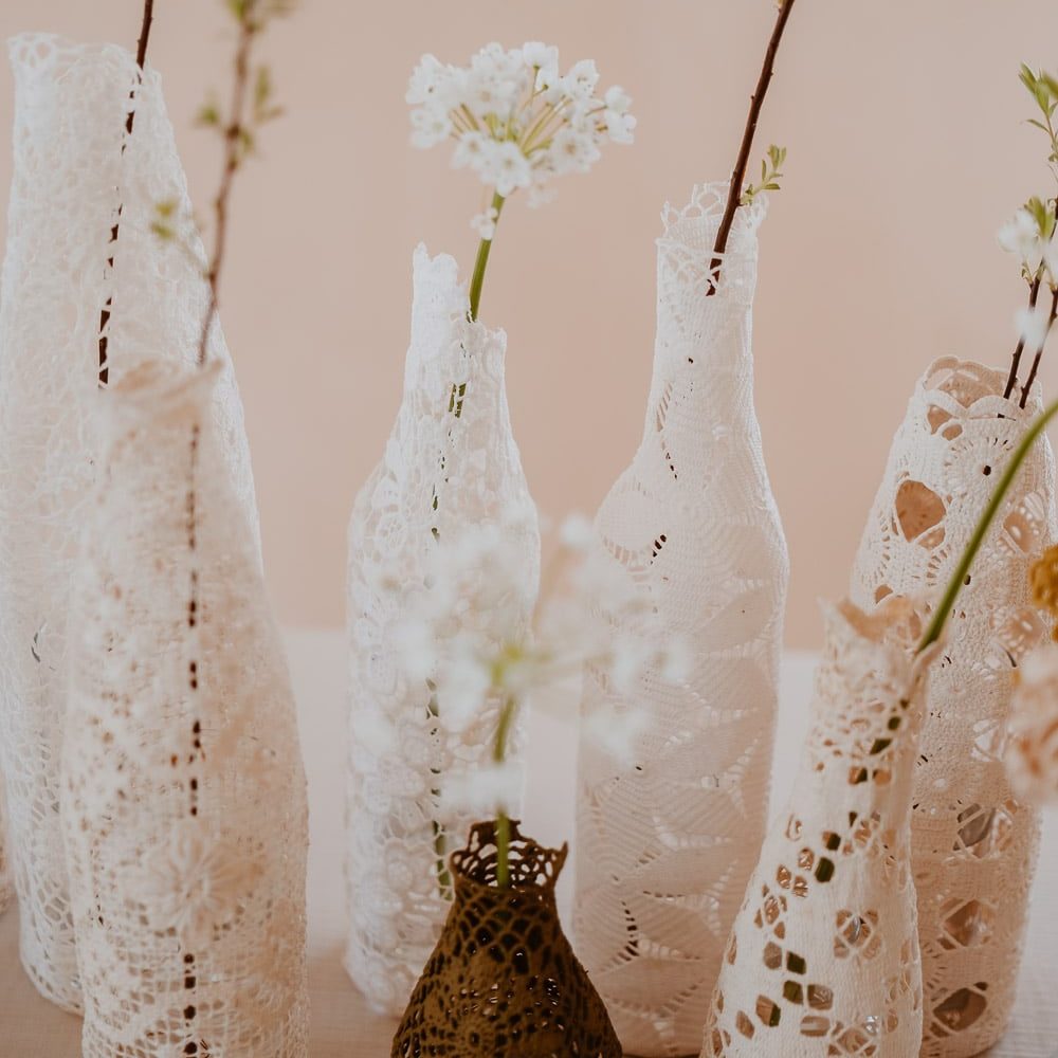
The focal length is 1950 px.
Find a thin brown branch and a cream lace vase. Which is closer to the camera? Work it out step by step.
Thin brown branch: pixel (230, 168), depth ≈ 47.9 cm
Cream lace vase: pixel (383, 575), depth ≈ 61.5 cm
Depths: 47.9 < 61.5
Closer to the camera: thin brown branch
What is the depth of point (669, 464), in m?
0.616
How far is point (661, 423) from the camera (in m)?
0.619
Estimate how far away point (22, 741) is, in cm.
63.4
